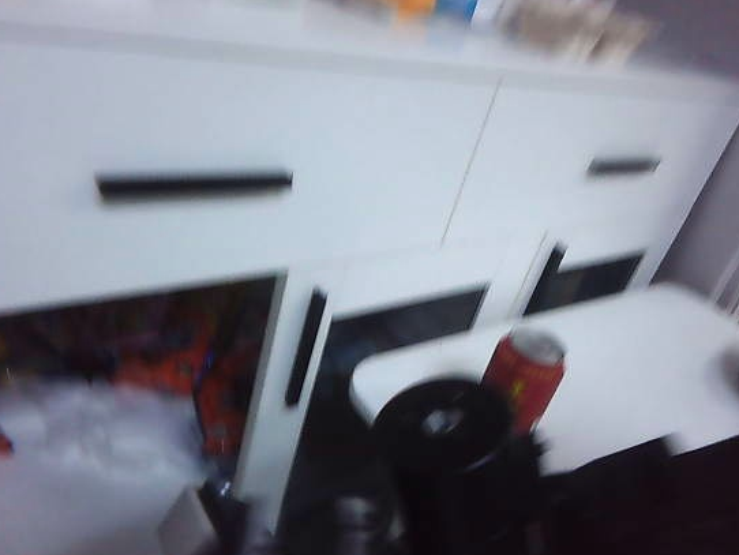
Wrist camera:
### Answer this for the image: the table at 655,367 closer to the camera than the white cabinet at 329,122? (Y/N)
N

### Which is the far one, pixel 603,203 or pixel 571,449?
Probably pixel 603,203.

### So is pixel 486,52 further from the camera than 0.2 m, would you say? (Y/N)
Y

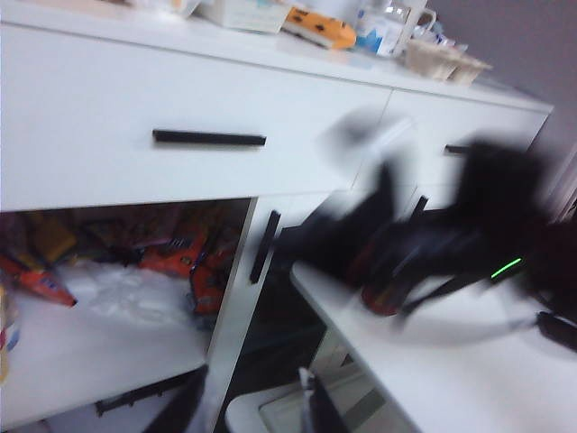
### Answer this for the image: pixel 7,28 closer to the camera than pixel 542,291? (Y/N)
N

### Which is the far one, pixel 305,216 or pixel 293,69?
Probably pixel 305,216.

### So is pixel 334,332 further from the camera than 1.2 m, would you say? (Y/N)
N

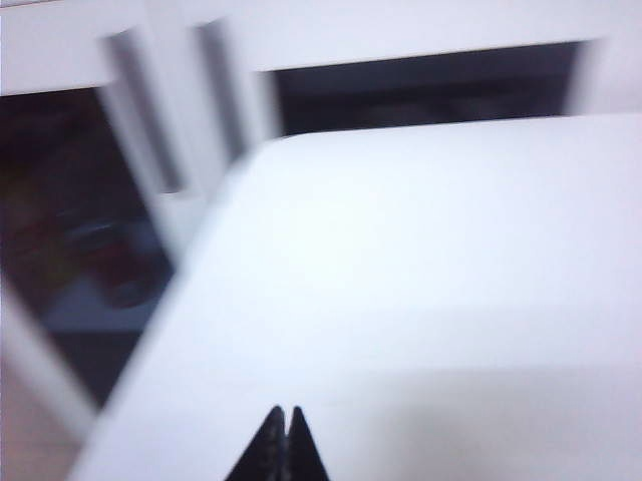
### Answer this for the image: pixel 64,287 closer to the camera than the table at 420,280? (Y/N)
N

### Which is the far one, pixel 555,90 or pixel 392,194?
Probably pixel 555,90.

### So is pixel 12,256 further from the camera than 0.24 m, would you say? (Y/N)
Y

